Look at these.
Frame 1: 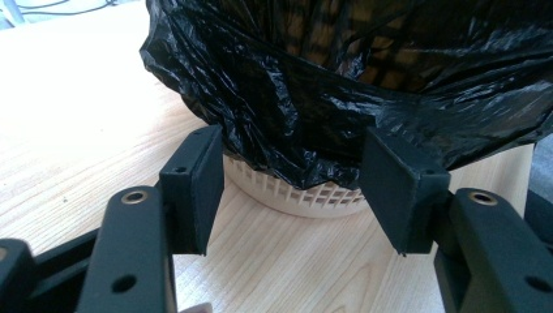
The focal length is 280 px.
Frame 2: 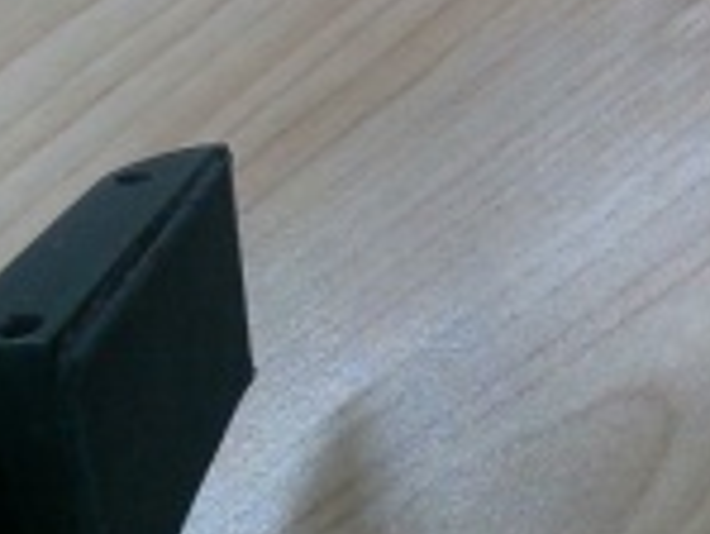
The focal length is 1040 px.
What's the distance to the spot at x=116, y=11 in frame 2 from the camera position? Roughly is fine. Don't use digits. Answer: Sixteen centimetres.
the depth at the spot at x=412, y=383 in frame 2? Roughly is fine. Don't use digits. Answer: Thirteen centimetres.
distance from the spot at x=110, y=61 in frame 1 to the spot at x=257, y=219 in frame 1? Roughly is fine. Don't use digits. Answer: Twenty-eight centimetres.
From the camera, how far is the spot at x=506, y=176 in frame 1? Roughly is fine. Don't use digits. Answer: Thirty-one centimetres.
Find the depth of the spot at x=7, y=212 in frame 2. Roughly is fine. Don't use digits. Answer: Fifteen centimetres.
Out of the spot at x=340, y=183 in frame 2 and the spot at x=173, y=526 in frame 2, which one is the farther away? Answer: The spot at x=340, y=183 in frame 2.
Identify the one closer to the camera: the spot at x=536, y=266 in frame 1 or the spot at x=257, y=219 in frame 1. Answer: The spot at x=536, y=266 in frame 1.
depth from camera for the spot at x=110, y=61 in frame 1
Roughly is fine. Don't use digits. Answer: Thirty-four centimetres.
